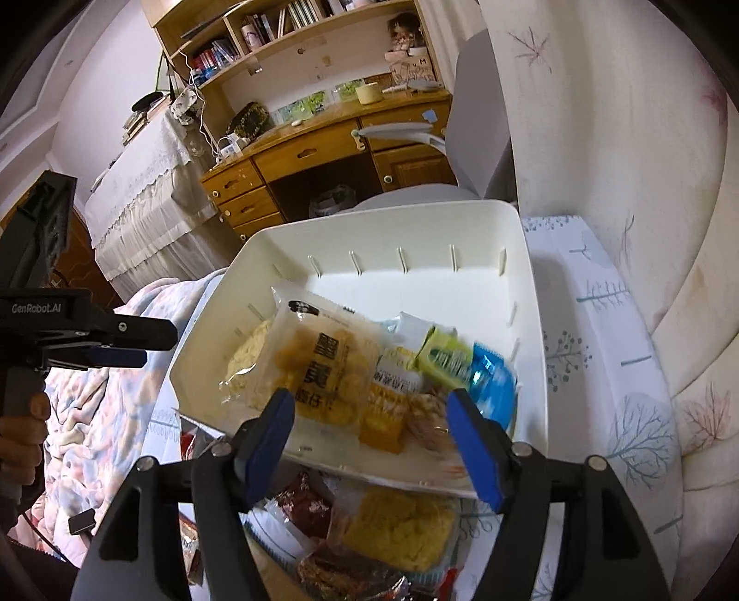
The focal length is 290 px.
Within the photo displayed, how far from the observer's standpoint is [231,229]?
1370 mm

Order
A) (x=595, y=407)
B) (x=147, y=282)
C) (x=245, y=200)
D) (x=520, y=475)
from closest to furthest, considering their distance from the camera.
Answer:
(x=520, y=475), (x=595, y=407), (x=245, y=200), (x=147, y=282)

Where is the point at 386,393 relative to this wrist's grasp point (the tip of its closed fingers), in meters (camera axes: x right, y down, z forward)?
(0.011, 0.018, 0.073)

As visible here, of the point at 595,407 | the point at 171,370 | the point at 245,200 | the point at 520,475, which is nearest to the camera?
the point at 520,475

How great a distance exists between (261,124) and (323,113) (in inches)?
17.91

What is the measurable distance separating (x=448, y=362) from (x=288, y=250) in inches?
9.86

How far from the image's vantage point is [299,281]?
0.376 meters

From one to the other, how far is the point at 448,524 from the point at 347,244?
292 mm

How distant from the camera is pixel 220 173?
3.394 feet

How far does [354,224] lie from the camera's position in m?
0.294

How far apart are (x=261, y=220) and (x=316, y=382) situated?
126.7 centimetres

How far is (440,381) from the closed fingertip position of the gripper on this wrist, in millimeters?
91

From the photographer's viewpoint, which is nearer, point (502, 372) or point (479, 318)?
point (502, 372)

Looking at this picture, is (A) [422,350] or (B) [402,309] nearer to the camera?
(A) [422,350]

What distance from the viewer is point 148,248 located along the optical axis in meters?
1.277

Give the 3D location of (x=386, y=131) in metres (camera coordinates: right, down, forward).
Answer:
(0.049, -0.564, 0.717)

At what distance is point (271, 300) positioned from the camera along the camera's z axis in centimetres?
36.0

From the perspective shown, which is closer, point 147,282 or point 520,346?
point 520,346

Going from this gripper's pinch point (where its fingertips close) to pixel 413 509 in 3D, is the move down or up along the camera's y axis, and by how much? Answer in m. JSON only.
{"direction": "down", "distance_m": 0.092}

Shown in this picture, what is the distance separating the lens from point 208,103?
980 millimetres

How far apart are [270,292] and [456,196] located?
1.992 ft

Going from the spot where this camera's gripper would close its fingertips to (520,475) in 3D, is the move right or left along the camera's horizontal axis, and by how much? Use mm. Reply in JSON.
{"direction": "right", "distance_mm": 41}

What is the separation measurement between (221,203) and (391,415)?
1382 millimetres

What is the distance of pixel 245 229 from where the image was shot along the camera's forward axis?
1292 mm

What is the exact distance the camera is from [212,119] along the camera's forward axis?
104.0 centimetres

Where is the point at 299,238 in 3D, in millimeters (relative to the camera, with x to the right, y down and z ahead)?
(-86, -97, 328)

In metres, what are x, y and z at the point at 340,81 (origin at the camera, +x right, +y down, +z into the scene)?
(-0.155, -1.222, 1.070)
